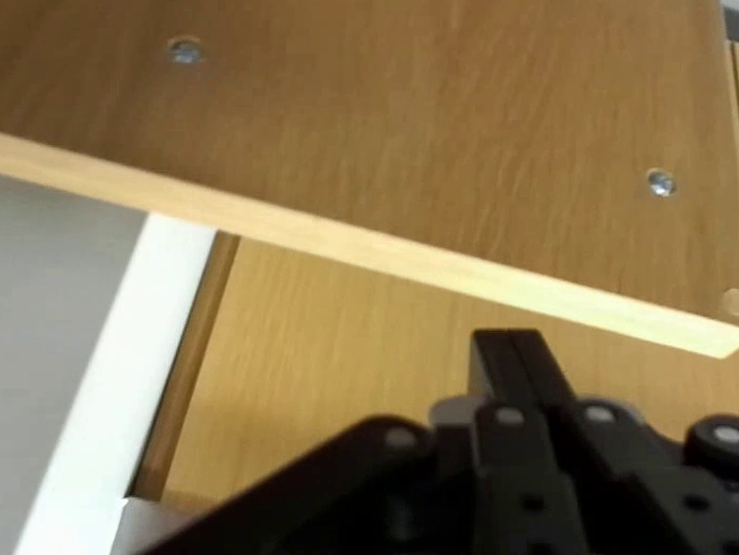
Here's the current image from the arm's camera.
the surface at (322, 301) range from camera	66 cm
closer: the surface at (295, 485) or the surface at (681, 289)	The surface at (295, 485)
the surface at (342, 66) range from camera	25 cm
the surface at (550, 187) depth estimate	25 cm
